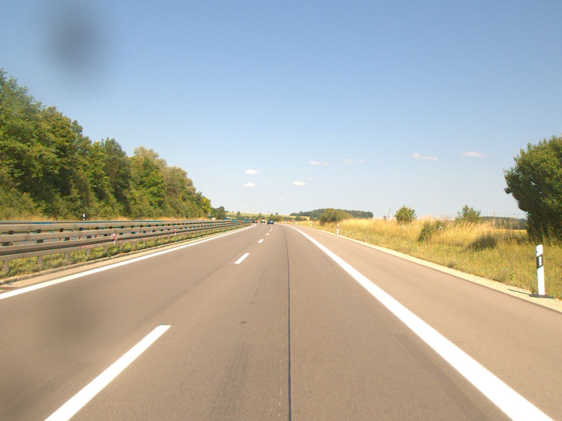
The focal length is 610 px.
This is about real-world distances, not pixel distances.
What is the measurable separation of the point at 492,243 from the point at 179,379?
20380 millimetres

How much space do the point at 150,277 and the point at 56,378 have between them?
9879 millimetres

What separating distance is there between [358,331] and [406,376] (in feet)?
7.95

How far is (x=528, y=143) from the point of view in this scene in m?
22.6

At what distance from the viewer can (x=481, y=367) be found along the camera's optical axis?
21.8 ft

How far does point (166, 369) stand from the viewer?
6.18m

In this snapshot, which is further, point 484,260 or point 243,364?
point 484,260

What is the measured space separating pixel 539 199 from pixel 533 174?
0.91 meters

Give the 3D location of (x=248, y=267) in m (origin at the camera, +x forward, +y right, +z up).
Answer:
(18.85, -1.00, -1.68)

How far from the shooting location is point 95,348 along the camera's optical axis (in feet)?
23.0

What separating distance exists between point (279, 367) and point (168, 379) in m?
1.10

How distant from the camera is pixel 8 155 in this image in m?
58.8

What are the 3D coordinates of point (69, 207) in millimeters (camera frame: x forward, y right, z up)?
(72276, -24728, 275)

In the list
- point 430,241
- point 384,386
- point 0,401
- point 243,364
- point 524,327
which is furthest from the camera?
point 430,241

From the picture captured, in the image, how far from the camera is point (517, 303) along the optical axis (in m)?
11.3

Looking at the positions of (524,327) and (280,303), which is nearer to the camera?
(524,327)

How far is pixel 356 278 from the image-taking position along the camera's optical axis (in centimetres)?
1582

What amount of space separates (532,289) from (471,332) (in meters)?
6.59

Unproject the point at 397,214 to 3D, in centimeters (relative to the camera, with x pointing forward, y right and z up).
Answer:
(5103, 982, -32)

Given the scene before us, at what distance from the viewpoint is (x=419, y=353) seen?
701 centimetres

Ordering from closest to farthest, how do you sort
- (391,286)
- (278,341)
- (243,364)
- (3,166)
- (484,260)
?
(243,364)
(278,341)
(391,286)
(484,260)
(3,166)

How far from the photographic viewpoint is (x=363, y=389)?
216 inches

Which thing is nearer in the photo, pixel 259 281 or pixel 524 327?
pixel 524 327
